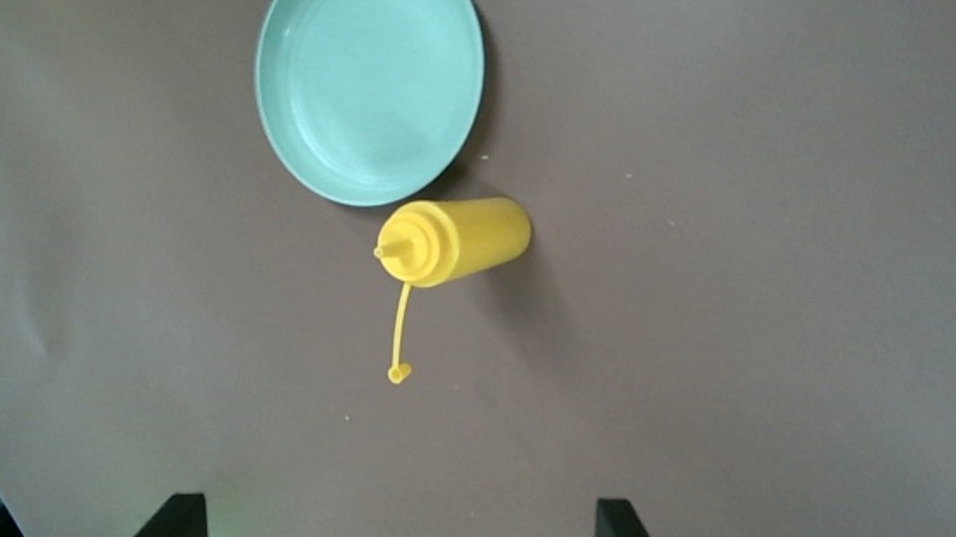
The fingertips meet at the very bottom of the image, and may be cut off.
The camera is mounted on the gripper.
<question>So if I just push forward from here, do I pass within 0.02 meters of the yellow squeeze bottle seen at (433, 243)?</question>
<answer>No.</answer>
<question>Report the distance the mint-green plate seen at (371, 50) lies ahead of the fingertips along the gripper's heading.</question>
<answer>Approx. 37.3 centimeters.</answer>
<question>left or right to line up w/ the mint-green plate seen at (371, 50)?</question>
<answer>Left.</answer>
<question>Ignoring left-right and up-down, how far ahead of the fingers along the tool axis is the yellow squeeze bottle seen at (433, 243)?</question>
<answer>Approx. 19.4 centimeters.</answer>
